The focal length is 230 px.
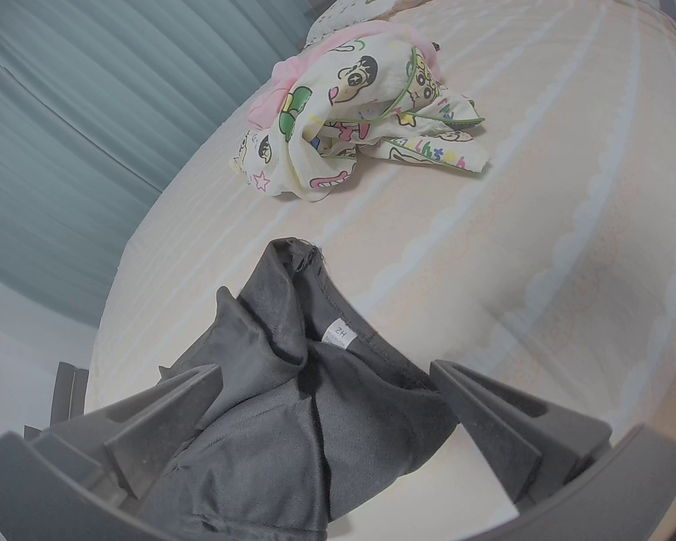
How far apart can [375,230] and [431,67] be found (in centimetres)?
19.6

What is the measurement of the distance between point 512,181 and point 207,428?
29.1 cm

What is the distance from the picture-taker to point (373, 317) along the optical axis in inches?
5.81

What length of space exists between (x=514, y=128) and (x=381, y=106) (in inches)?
4.59

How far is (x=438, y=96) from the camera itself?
15.2cm

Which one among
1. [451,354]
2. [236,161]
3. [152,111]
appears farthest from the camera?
[152,111]

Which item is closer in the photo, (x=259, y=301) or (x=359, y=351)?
(x=359, y=351)

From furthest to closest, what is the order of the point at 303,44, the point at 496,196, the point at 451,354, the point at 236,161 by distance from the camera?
1. the point at 303,44
2. the point at 236,161
3. the point at 496,196
4. the point at 451,354

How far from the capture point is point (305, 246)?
0.627 feet

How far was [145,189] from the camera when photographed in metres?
1.148

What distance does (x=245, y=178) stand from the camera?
1.193ft

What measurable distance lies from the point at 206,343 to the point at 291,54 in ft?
5.596

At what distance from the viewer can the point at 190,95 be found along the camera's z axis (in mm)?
955

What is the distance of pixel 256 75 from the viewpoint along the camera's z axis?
1.065 metres

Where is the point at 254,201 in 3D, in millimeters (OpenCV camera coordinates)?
(-119, -98, 303)

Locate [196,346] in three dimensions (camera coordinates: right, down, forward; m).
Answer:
(-0.146, 0.082, 0.207)

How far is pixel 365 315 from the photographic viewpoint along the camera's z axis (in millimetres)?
151

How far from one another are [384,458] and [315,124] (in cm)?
20.4

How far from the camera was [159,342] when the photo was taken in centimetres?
28.4

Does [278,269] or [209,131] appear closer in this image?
[278,269]

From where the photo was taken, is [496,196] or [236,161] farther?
[236,161]

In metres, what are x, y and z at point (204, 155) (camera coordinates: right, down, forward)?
(-0.525, -0.452, 0.741)

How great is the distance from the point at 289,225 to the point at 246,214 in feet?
0.349
